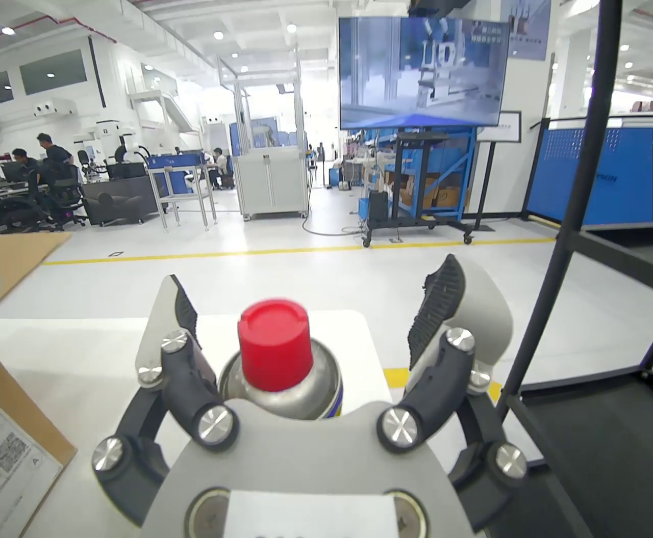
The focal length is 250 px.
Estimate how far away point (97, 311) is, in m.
1.554
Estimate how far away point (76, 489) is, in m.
0.195
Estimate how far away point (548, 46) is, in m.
2.130
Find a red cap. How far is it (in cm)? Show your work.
Pixel: (273, 329)
Edges: (269, 299), (281, 390)
Size in pixels = sqrt((281 - 269)^2 + (390 - 299)^2) = 92 px
Actual size: about 4.2 cm
Depth = focal length * actual size / size in pixels = 250 * 4.2 / 92 = 11.4 cm
